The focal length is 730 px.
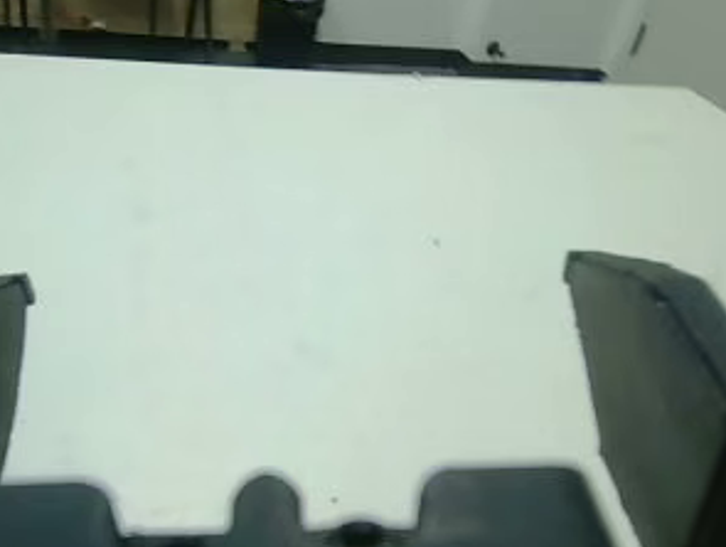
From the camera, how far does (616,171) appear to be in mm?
483

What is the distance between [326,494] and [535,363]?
0.383 feet

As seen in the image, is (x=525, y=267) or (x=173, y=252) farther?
(x=525, y=267)

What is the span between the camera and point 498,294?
34.2 centimetres

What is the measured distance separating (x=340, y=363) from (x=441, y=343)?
0.046 metres

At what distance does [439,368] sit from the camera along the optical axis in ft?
0.949

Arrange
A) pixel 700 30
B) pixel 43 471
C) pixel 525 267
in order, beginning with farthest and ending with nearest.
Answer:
pixel 700 30 → pixel 525 267 → pixel 43 471

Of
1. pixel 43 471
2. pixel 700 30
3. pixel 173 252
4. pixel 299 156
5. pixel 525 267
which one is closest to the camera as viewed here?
pixel 43 471

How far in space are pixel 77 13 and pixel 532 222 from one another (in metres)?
2.253

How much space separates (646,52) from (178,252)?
108.78 inches

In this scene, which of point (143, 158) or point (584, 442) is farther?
point (143, 158)

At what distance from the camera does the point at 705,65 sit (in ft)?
8.163

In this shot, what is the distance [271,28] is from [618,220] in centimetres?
219.7

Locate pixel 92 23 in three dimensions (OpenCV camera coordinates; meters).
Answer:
(-0.863, -0.797, 2.296)

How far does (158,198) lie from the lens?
0.356 metres

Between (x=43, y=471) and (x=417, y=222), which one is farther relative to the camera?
(x=417, y=222)

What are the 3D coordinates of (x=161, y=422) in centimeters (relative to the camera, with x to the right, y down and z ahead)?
(-6.7, 5.0, 23.7)

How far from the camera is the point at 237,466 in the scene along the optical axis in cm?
22.7

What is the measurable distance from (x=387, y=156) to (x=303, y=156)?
0.172 ft

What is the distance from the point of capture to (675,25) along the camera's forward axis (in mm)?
2618

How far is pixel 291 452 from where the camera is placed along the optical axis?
23.8 cm

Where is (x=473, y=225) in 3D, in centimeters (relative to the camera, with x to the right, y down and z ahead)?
(5.7, -2.5, 39.3)

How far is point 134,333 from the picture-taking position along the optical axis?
0.271 m
